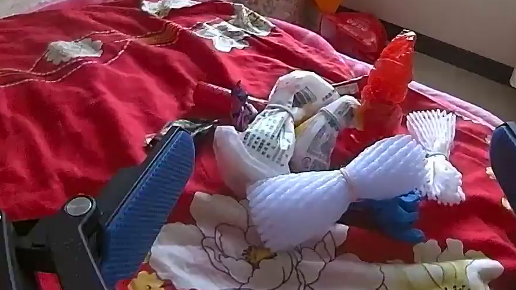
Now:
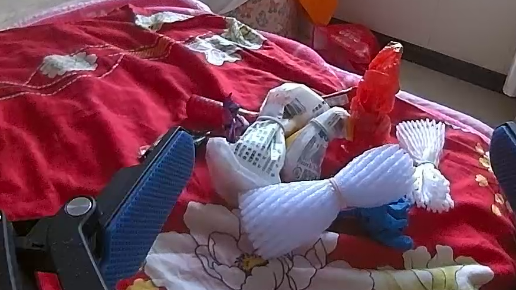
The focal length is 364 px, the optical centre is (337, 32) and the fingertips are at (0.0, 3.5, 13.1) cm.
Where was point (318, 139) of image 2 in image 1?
[328, 129]
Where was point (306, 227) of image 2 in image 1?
[315, 219]
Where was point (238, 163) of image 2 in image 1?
[247, 153]
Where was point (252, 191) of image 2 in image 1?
[260, 181]
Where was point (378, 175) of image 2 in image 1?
[391, 167]
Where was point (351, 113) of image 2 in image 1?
[362, 102]
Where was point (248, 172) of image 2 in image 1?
[257, 162]
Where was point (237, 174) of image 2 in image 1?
[246, 164]
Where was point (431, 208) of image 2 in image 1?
[442, 201]
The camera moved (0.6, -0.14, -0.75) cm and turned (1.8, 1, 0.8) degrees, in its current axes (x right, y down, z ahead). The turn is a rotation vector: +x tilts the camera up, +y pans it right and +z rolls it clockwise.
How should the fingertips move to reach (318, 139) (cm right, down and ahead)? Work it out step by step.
Match in image 1: (328, 129)
Lens distortion: small
Corrected for the turn = (328, 129) rotated by (-1.8, -1, -0.8) degrees = (323, 142)
Disparity in x = 323 - 318 = 5 px, too small to triangulate
Depth by eye ~ 35.3 cm
Right of the camera ~ -1.8 cm
Down from the camera ~ 10.7 cm
From the fingertips = (right, down, depth) - fingertips = (-1.8, 10.7, 35.3) - (0.0, 3.5, 13.1) = (-1.8, 7.2, 22.2) cm
Is that point where the fingertips would close? no
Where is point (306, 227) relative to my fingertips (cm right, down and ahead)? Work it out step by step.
Match in image 1: (315, 219)
Lens distortion: too large to triangulate
Depth by eye ~ 24.6 cm
Right of the camera ~ -2.3 cm
Down from the camera ~ 14.7 cm
From the fingertips = (right, down, depth) - fingertips = (-2.3, 14.7, 24.6) - (0.0, 3.5, 13.1) = (-2.3, 11.2, 11.5) cm
Is that point where the fingertips would close? no
